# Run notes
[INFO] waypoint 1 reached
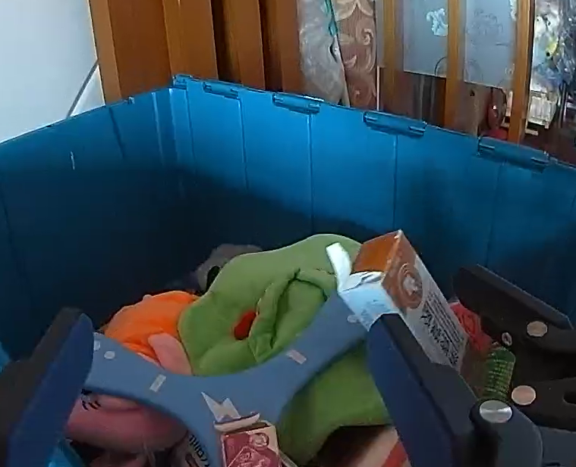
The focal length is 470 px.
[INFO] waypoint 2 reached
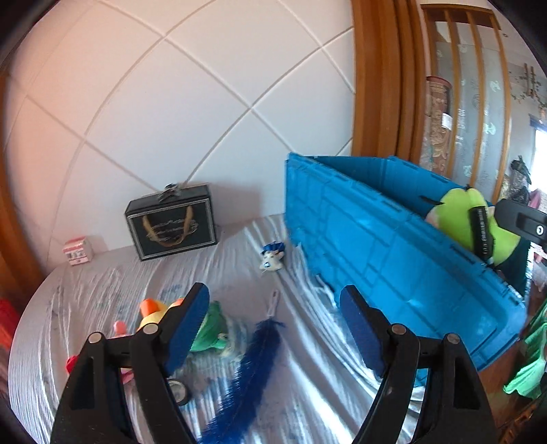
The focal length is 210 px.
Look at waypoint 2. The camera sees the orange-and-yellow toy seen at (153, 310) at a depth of 34.5 centimetres.
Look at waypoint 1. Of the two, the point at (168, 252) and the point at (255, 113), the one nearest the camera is the point at (255, 113).
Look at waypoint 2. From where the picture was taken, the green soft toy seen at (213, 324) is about 34.5 centimetres away.
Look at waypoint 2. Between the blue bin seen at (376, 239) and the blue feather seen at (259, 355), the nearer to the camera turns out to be the blue bin.
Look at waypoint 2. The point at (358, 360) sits 32.1 centimetres from the camera.
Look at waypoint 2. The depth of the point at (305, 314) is 43.3 centimetres.
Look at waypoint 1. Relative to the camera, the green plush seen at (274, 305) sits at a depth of 36.6 centimetres.
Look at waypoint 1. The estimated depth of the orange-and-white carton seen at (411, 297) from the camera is 26.2 centimetres.
